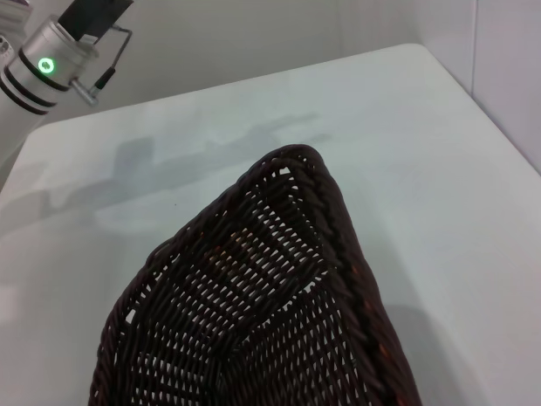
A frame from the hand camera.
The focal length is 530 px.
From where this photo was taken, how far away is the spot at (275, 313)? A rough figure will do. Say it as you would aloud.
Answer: forty-three centimetres
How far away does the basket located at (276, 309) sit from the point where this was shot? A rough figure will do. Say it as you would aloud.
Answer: forty-three centimetres
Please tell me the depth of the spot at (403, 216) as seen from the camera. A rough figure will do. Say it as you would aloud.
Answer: fifty-two centimetres
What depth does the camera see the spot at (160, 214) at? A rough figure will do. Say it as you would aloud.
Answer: sixty centimetres
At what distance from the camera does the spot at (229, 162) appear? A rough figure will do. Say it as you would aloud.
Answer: sixty-six centimetres
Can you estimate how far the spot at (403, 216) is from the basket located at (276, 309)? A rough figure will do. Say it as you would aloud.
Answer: seventeen centimetres
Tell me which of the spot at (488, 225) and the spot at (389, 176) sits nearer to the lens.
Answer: the spot at (488, 225)
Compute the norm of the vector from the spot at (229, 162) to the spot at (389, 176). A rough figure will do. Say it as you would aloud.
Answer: twenty centimetres
